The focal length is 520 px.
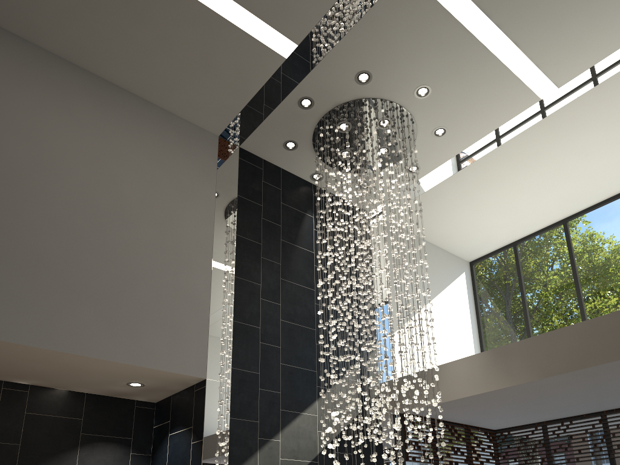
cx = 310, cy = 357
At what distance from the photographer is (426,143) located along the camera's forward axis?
6664mm

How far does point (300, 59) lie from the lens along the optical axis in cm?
545

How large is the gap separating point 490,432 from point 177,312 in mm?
5455

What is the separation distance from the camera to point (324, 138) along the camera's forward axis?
6.54 meters

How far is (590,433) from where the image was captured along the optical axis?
7324 mm

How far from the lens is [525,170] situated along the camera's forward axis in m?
7.19

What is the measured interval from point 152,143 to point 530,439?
6703mm

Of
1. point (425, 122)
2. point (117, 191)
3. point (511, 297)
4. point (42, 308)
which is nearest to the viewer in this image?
point (42, 308)

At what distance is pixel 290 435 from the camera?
5.99 metres

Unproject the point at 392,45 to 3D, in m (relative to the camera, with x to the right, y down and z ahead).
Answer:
(0.84, -3.18, 5.31)

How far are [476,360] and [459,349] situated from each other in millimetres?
2333

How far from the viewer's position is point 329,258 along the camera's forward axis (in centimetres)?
594

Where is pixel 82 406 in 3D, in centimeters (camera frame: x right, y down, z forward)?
(-256, 55, 587)

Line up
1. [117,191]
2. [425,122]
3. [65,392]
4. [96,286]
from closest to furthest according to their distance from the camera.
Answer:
[96,286] → [117,191] → [65,392] → [425,122]

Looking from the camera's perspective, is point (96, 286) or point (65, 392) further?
point (65, 392)

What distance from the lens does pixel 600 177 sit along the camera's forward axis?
736cm

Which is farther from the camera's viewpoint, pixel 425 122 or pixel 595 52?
pixel 425 122

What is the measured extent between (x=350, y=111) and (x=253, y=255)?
2.03 meters

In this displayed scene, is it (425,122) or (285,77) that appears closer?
(285,77)

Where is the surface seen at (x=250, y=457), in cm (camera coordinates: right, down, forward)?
(-64, 106, 557)

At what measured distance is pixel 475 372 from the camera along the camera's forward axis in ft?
20.9

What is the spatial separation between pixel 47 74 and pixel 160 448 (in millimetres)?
4076

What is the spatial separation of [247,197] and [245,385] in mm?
2433
